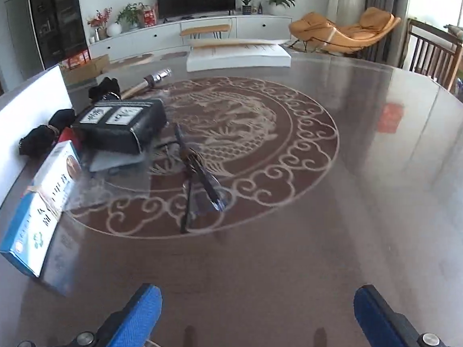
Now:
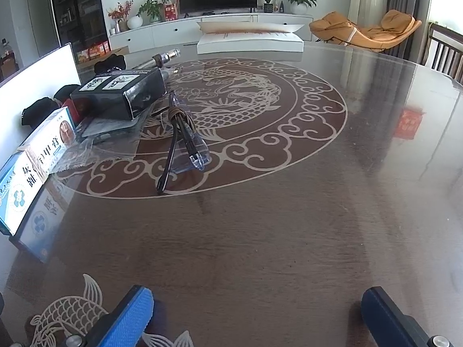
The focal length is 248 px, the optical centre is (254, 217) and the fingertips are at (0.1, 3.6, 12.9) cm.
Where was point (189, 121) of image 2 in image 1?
[198, 158]
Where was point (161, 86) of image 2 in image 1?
[163, 117]
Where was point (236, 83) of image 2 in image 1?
[232, 108]
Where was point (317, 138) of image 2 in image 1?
[315, 168]
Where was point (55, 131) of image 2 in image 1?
[62, 167]
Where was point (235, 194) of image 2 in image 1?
[251, 231]
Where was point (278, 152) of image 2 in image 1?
[282, 186]
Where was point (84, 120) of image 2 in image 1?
[87, 152]
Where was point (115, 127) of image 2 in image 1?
[124, 162]
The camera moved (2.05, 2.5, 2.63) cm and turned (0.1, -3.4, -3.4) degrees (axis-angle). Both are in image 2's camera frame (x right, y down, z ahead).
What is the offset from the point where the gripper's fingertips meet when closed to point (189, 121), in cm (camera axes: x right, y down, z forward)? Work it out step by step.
In image 1: (198, 158)
Lens distortion: too large to triangulate
Depth ≈ 18.2 cm
Right of the camera ≈ -5.2 cm
Down from the camera ≈ -7.7 cm
From the fingertips = (right, down, depth) - fingertips = (-5.2, -7.7, 18.2) - (0.1, 3.6, 12.9) = (-5.3, -11.3, 5.3) cm
Between the fingers? no
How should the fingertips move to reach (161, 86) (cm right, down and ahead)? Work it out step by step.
In image 1: (163, 117)
Lens distortion: too large to triangulate
Depth ≈ 21.7 cm
Right of the camera ≈ -9.6 cm
Down from the camera ≈ -13.6 cm
From the fingertips = (right, down, depth) - fingertips = (-9.6, -13.6, 21.7) - (0.1, 3.6, 12.9) = (-9.7, -17.2, 8.8) cm
Between the fingers? no
